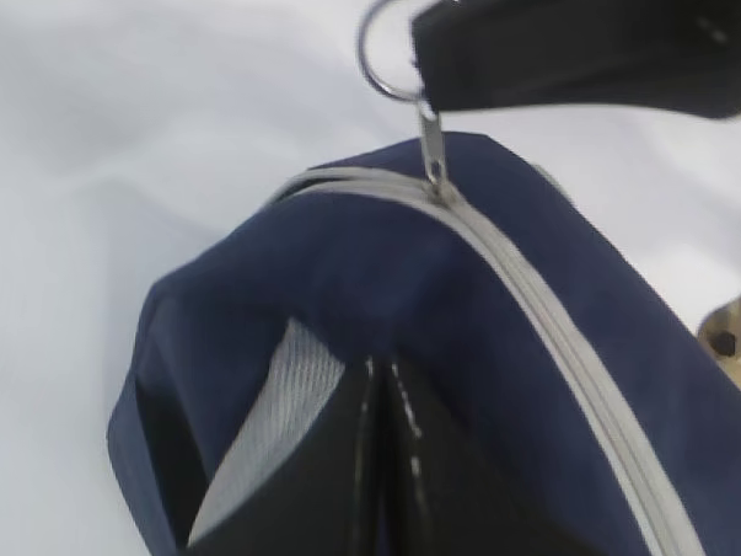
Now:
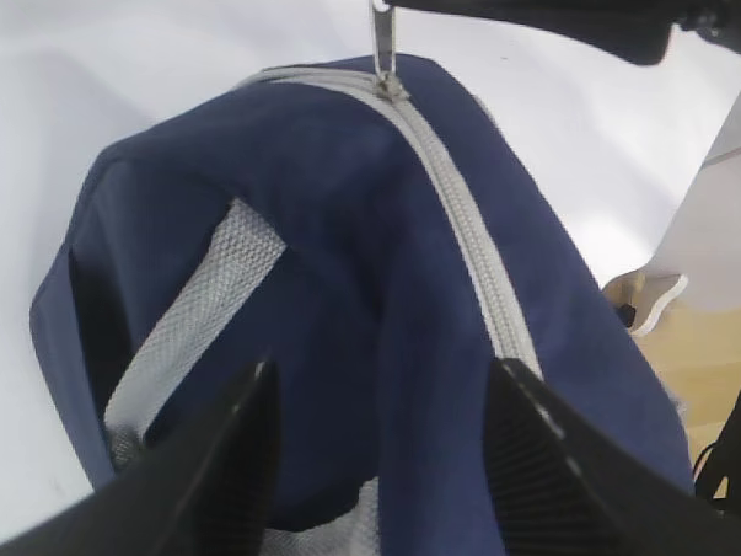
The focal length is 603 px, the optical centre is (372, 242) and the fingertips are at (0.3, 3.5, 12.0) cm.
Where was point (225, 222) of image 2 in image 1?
[282, 344]
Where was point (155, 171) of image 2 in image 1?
[204, 302]
